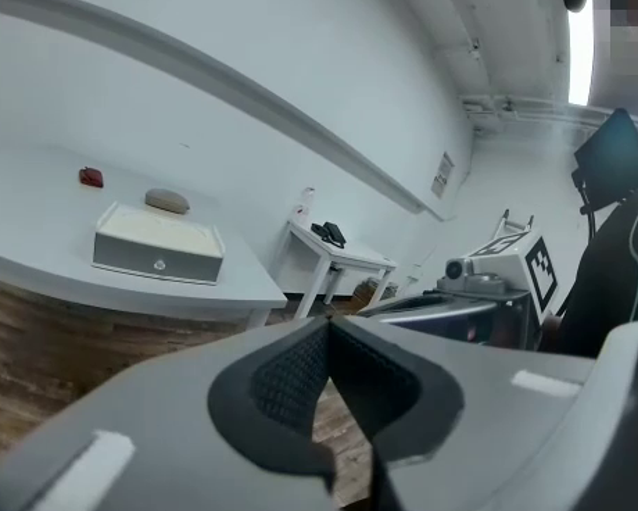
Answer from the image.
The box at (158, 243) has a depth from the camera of 34 cm.
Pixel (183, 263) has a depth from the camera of 38 cm.
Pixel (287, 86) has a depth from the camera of 102 cm.
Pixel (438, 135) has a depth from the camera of 197 cm.
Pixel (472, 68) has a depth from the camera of 140 cm.
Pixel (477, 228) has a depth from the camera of 251 cm.
